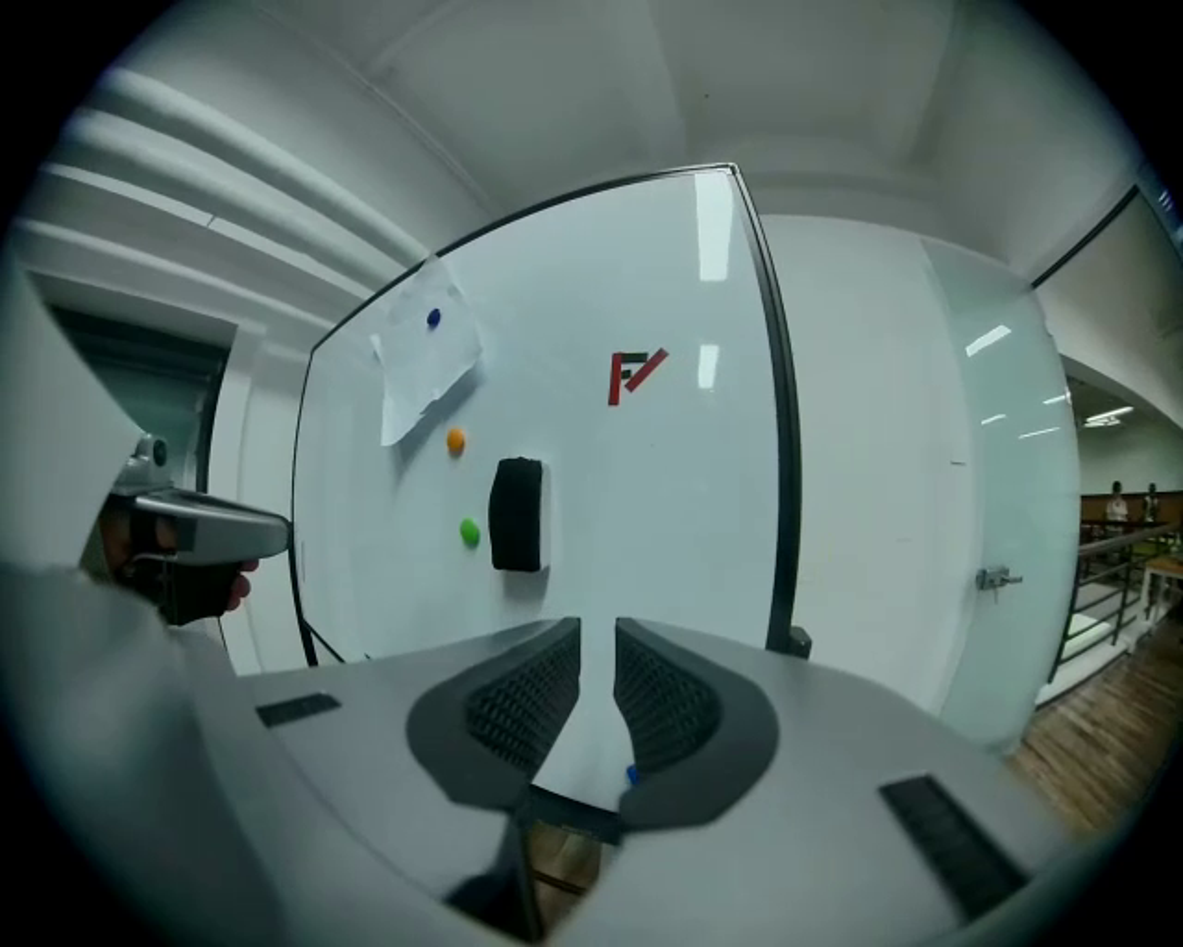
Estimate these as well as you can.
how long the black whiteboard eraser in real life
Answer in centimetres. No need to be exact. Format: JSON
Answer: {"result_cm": 11}
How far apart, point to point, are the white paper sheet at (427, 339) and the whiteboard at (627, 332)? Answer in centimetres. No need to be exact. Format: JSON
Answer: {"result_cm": 33}
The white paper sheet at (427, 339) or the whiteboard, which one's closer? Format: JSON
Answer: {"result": "whiteboard"}
